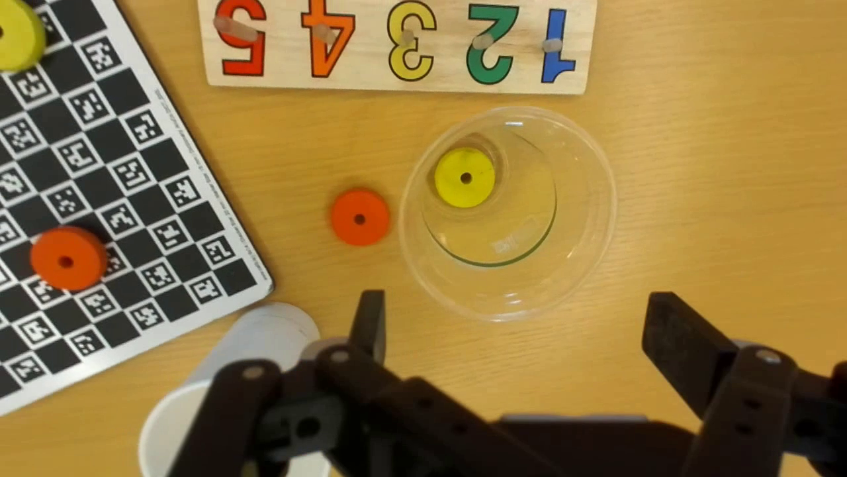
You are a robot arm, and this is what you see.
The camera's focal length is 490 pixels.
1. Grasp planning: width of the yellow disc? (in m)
~0.039 meters
